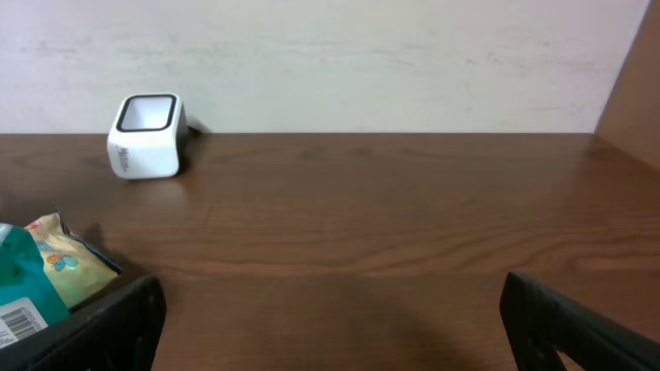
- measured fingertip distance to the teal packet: 18.9 centimetres.
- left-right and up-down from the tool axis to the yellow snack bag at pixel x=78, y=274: Left: 18.6 centimetres, down: 9.4 centimetres.
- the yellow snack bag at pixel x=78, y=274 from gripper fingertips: 24.3 centimetres.
